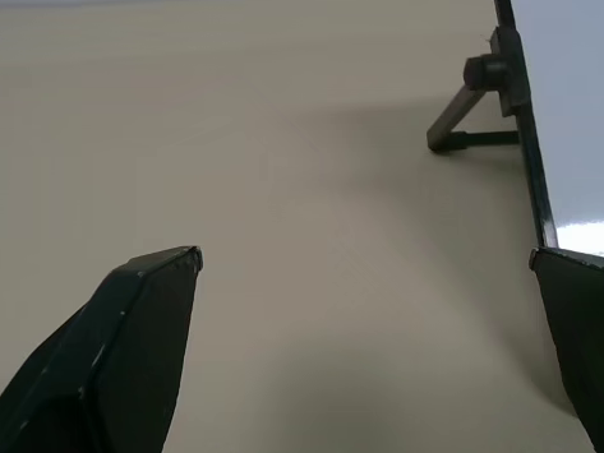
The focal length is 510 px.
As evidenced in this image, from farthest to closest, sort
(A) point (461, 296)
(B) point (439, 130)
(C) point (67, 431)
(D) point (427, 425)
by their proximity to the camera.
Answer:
(B) point (439, 130), (A) point (461, 296), (D) point (427, 425), (C) point (67, 431)

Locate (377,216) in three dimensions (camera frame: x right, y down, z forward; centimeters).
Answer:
(3.8, -0.5, 25.3)

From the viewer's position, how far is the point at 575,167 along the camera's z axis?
16.5 cm

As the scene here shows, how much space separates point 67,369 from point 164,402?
0.023 m

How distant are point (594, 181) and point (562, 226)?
19mm

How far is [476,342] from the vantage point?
0.191 m

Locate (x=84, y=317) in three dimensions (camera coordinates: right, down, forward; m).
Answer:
(-0.029, 0.012, 0.069)

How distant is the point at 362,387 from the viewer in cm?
17.9

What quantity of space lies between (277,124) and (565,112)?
7.50 inches

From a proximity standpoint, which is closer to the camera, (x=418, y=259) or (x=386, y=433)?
(x=386, y=433)

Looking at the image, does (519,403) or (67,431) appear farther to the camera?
(519,403)

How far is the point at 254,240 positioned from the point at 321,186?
2.04 inches

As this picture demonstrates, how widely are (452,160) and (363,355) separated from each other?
0.141 m

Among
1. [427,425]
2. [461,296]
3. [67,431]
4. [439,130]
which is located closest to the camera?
[67,431]

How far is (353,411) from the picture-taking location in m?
0.172

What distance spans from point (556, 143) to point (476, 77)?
0.036 metres

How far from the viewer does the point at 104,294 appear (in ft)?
0.240

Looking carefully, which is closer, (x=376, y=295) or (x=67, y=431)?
(x=67, y=431)

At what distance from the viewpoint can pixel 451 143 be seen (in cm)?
28.3

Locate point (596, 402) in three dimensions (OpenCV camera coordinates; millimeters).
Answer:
(47, 28, 78)

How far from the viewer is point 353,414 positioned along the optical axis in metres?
0.172

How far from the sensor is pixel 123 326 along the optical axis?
68 mm

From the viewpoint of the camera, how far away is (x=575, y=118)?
16.9 centimetres
